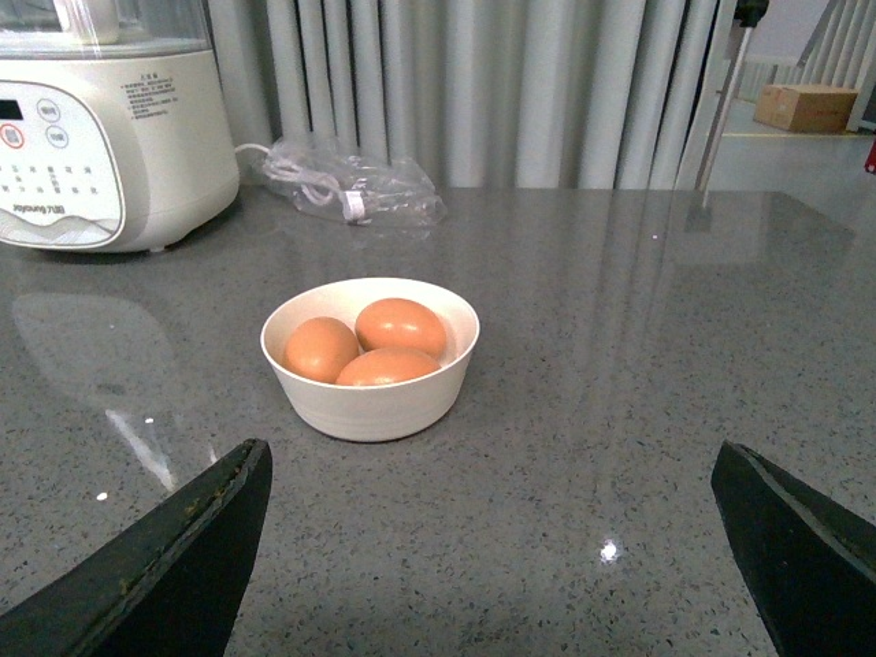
am i left of the egg seen at [385, 366]
(yes/no) Answer: No.
In gripper-forward terms, how far away is the egg seen at [385, 366] from the tips? Roughly is fine. Answer: 15 cm along the approach axis.
right shift needed to reach the white bowl seen at [375, 414]? (yes/no) Answer: No.
